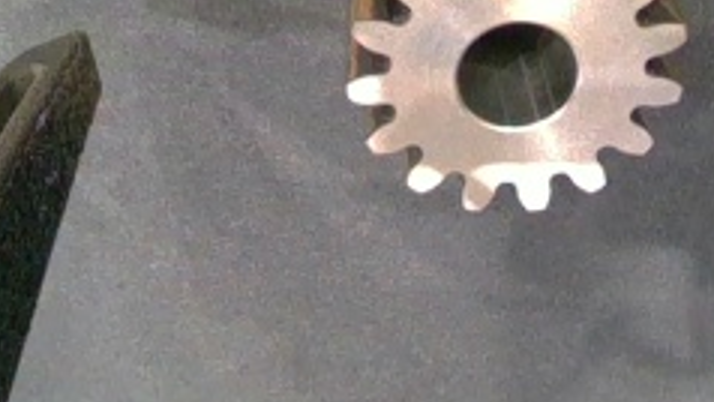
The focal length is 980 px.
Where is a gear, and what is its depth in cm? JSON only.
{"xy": [517, 16], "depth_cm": 11.7}
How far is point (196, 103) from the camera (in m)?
0.151
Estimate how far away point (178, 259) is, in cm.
16.7
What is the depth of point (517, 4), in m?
0.116
